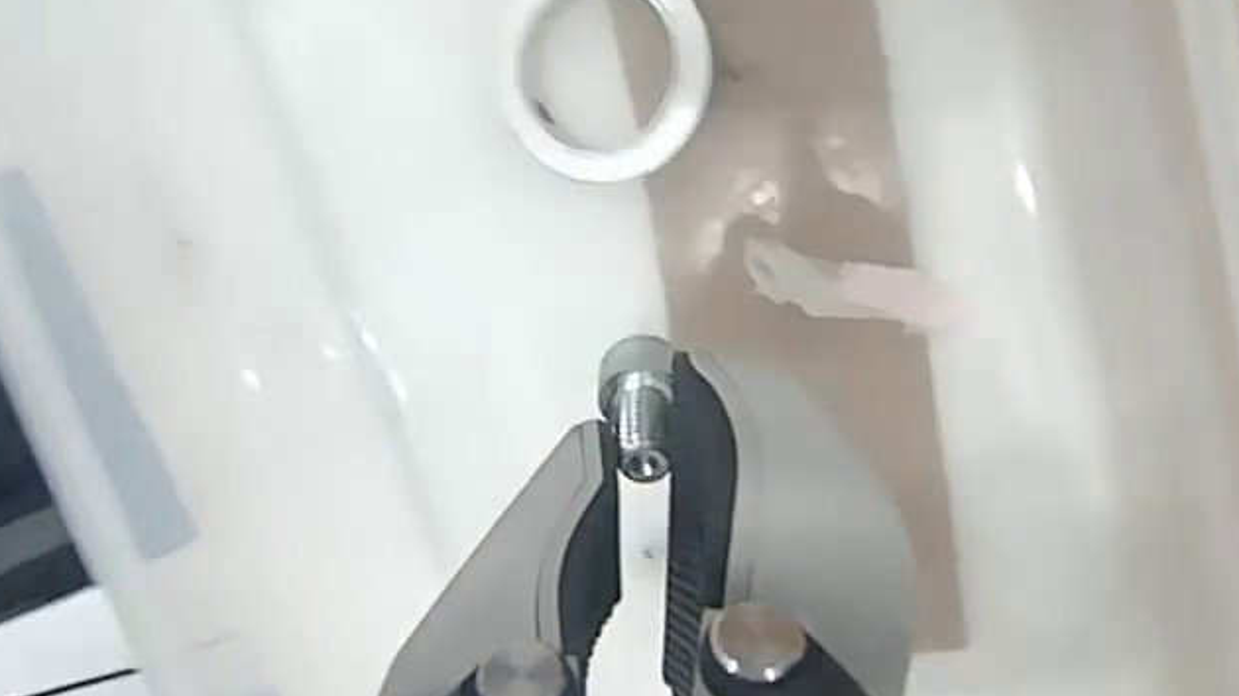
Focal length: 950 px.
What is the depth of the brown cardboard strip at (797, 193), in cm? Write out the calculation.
Physical size ≈ 5.7 cm
Endpoints: (653, 223), (900, 173)
Size in the image = √((900 - 653)² + (223 - 173)²) = 252 px
Distance = focal length · physical size / size in the image = 950 · 5.7 / 252 = 21.5 cm
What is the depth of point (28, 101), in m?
0.175
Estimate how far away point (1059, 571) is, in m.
0.229
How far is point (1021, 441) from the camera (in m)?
0.223
